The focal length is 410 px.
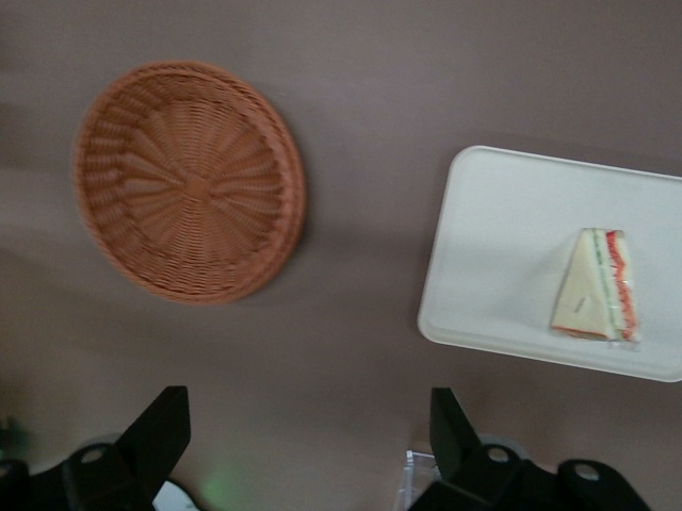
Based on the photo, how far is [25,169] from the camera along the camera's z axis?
0.57 meters

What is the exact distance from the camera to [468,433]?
11.5 cm

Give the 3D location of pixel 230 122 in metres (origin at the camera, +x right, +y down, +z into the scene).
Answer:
(-0.141, -0.172, 0.511)

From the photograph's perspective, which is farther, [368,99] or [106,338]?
[106,338]

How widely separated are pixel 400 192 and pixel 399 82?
132mm

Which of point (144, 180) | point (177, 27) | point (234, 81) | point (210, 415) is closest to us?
point (234, 81)

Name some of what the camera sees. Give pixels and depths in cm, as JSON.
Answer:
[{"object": "cream tray", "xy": [501, 245], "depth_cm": 53.6}, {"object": "reddish-brown wicker basket", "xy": [190, 180], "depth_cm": 53.7}, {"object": "sandwich", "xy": [597, 300], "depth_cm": 54.1}]

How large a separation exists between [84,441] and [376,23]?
77.3cm

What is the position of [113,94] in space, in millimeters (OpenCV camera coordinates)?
(-268, -194, 478)

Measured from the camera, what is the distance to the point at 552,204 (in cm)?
51.7

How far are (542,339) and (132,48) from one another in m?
0.66

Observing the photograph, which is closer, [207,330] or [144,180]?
[144,180]

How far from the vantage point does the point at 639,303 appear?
0.54 m

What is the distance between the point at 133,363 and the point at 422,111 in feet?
1.83

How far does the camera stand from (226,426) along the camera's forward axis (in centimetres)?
65.0

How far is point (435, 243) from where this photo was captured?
21.38 inches

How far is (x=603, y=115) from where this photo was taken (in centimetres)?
48.6

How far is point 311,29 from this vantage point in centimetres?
49.1
